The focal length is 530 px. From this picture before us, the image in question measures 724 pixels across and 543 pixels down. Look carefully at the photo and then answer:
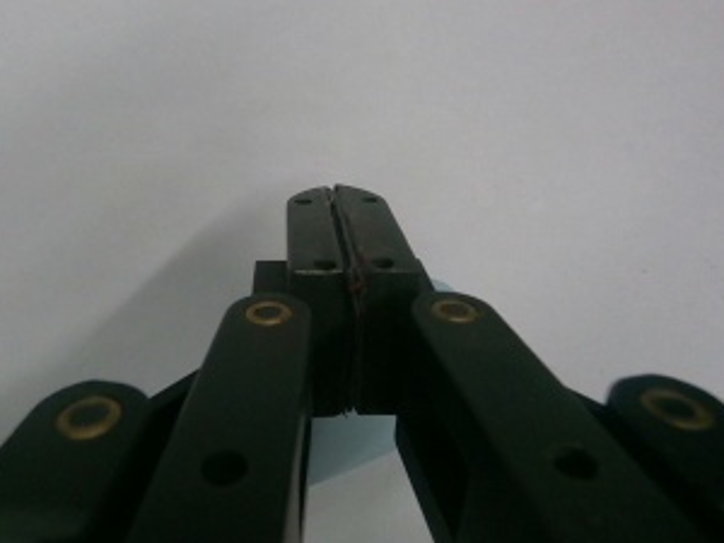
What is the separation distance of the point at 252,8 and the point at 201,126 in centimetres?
3.5

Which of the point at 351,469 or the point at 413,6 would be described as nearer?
the point at 351,469

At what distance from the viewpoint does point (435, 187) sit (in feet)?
0.458

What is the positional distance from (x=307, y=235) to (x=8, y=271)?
0.218 ft

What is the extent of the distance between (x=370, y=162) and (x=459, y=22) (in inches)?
2.04

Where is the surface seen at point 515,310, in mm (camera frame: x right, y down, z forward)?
(39, 10, 141)

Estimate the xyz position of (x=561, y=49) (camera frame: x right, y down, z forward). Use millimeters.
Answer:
(58, -65, 160)

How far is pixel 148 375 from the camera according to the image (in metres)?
0.109

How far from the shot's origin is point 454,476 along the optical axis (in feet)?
0.240

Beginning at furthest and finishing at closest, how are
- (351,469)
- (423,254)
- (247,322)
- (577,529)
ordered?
(423,254) → (351,469) → (247,322) → (577,529)

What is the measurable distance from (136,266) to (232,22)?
66 millimetres

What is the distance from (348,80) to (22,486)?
0.384 feet

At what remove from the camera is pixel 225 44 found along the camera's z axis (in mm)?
127

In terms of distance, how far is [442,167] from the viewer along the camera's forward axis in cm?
14.1

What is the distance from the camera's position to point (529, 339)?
141 mm

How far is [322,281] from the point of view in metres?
0.083

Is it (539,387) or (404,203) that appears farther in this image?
(404,203)

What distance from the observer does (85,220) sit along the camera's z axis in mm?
110

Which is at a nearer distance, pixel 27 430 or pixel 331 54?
pixel 27 430

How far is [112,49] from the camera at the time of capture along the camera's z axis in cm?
11.8

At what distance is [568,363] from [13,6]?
162mm

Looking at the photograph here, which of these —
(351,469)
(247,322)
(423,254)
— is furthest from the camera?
(423,254)

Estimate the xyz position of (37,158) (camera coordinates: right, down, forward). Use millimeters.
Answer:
(-72, -25, 109)
